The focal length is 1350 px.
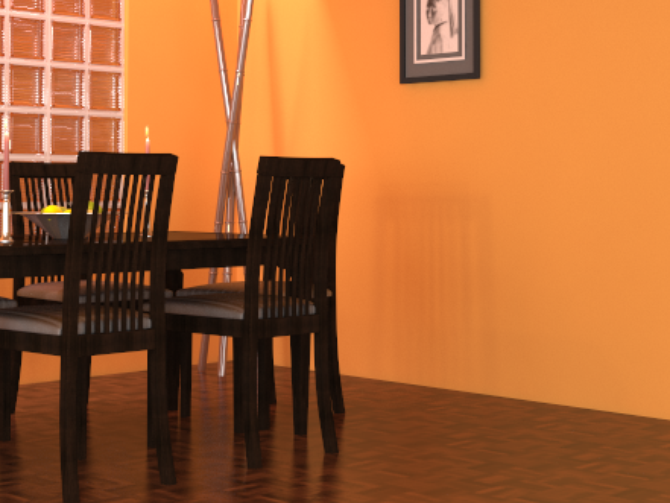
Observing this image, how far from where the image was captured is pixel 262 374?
4040 millimetres

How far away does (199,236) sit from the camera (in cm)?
394

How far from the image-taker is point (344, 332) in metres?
5.26

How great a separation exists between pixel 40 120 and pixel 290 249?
1.72 meters

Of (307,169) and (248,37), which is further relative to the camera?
(248,37)

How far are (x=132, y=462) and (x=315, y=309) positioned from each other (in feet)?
2.09

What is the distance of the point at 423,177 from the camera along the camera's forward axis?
16.3ft

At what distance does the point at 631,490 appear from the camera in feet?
10.9

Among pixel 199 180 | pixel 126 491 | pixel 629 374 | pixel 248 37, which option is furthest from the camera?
pixel 199 180

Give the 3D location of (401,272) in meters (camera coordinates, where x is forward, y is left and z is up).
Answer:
(5.05, -0.25, -0.08)

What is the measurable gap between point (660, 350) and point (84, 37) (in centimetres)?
238

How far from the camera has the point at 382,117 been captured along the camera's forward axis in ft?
16.7

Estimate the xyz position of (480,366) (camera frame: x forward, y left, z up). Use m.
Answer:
(4.82, -0.51, -0.40)

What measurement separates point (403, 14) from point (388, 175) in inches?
23.8

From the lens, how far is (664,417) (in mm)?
4343

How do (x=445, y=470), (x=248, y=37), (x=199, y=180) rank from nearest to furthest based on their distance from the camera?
(x=445, y=470)
(x=248, y=37)
(x=199, y=180)

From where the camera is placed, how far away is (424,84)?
4947 millimetres

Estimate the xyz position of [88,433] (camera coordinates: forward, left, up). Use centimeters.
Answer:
(395, 72, -53)

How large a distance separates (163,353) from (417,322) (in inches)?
73.3

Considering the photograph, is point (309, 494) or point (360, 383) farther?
point (360, 383)

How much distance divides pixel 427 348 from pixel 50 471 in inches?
74.7

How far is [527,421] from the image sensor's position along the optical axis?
4.26m

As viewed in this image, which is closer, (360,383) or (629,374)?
(629,374)
